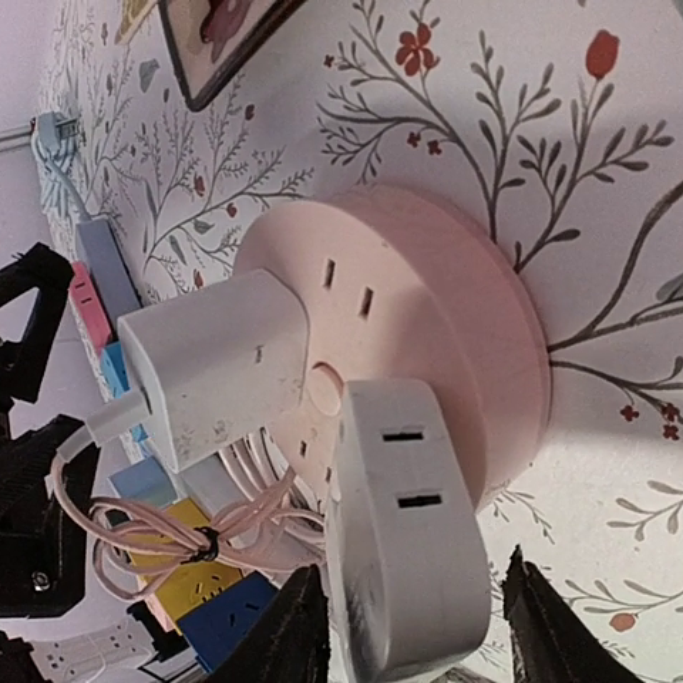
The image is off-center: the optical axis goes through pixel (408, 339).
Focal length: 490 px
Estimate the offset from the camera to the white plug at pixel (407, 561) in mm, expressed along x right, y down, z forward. (0, 33, 66)
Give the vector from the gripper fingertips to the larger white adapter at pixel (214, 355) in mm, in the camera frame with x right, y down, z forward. (-45, -49, 10)
